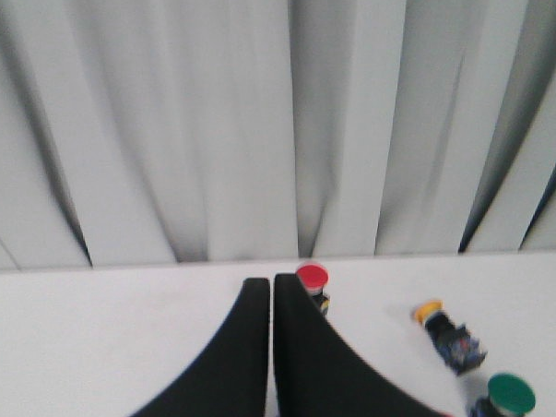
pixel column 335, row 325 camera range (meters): 0.56
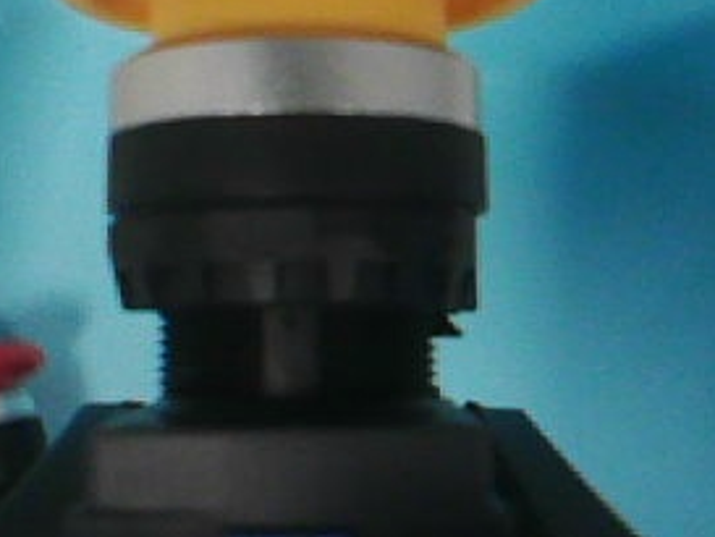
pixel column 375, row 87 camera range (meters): 0.10
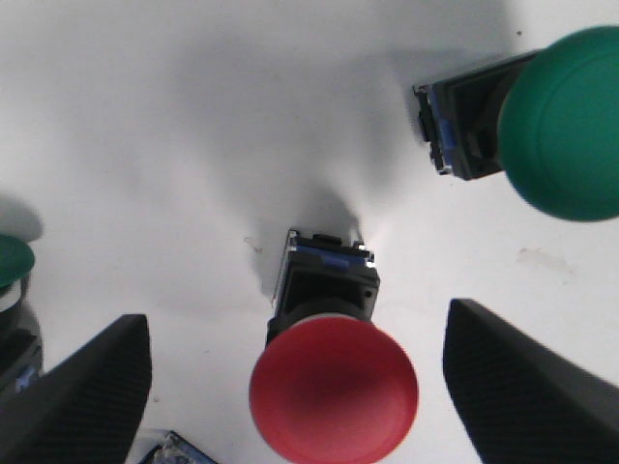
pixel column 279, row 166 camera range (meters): 0.18
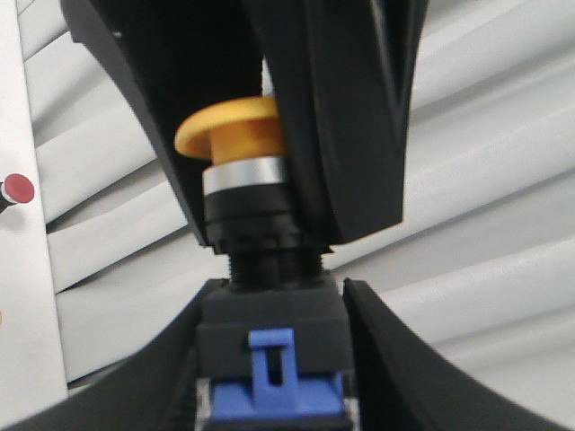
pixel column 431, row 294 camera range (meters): 0.41
